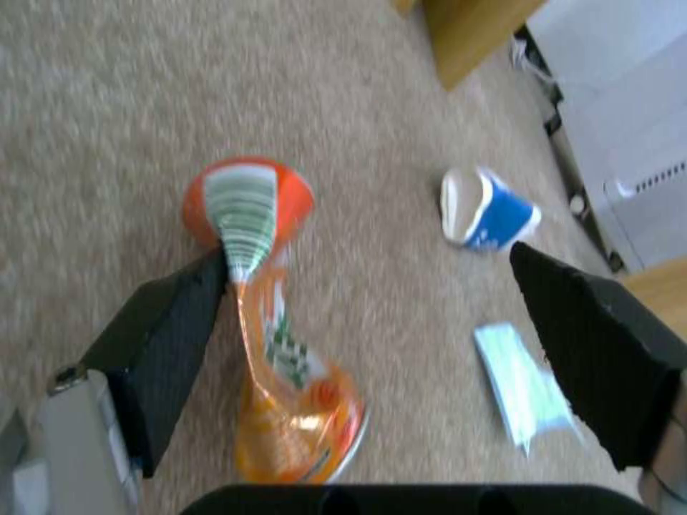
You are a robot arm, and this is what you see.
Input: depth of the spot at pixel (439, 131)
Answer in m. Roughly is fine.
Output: 0.45 m
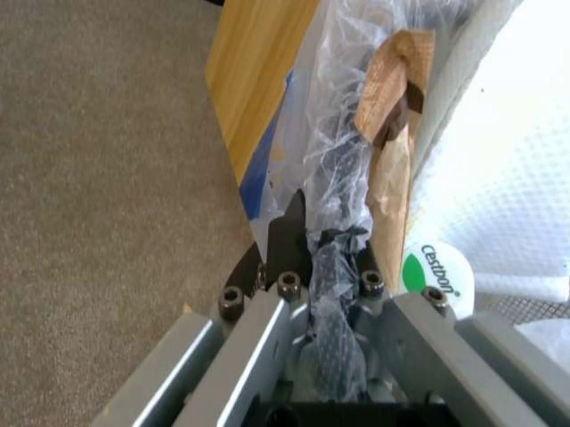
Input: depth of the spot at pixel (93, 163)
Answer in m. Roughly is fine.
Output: 0.47 m
